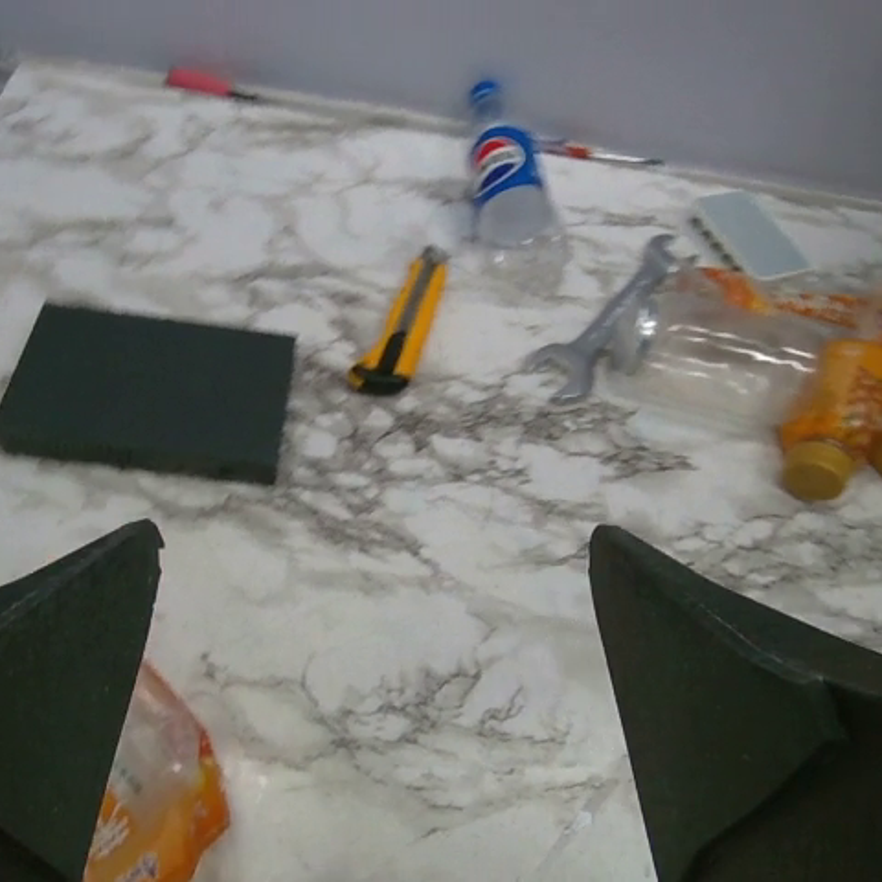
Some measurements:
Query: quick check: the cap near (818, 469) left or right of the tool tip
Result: Right
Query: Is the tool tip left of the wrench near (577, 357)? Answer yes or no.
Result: Yes
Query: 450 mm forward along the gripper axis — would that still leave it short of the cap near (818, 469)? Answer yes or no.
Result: No
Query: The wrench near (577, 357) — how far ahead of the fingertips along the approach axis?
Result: 304 mm
